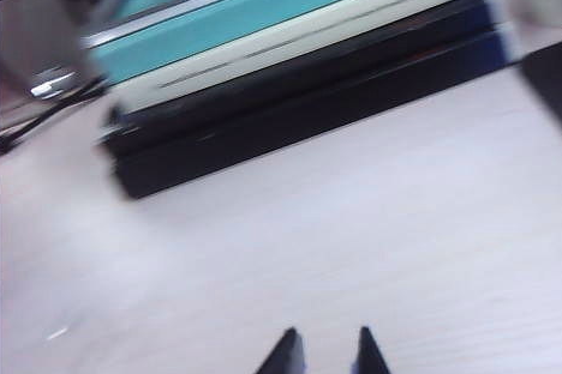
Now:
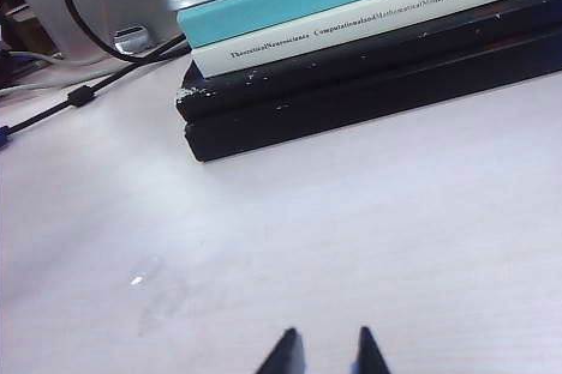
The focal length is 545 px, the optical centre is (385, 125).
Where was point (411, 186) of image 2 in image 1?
[344, 203]
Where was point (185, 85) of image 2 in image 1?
[110, 122]
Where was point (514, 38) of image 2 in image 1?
[435, 49]
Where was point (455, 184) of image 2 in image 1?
[387, 196]
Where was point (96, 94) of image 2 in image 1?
[18, 141]
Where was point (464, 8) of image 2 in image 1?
[384, 24]
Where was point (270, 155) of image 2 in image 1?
[202, 186]
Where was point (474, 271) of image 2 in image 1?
[408, 282]
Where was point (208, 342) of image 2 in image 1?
out of view
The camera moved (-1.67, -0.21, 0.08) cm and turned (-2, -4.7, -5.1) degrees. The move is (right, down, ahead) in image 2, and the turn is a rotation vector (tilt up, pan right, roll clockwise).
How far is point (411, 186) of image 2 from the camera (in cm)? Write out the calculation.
In image 1: (344, 203)
Lens distortion: small
Corrected for the turn = (344, 203) rotated by (2, 4.7, 5.1) degrees = (383, 182)
Disparity in x = 383 - 411 = -28 px
Pixels from centre = 383 - 385 = -2 px
Depth = (focal length * move right - pixels from centre * move ahead) / disparity = (545 * (-1.67) - (-2) * 0.08) / (-28) = (-910.15 - (-0.16)) / (-28) = -909.99 / (-28) = 32.5 cm
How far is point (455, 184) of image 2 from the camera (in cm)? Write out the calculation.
In image 1: (387, 196)
Lens distortion: small
Corrected for the turn = (387, 196) rotated by (2, 4.7, 5.1) degrees = (426, 179)
Disparity in x = 426 - 455 = -29 px
Pixels from centre = 426 - 385 = 41 px
Depth = (focal length * move right - pixels from centre * move ahead) / disparity = (545 * (-1.67) - 41 * 0.08) / (-29) = (-910.15 - 3.28) / (-29) = -913.43 / (-29) = 31.5 cm
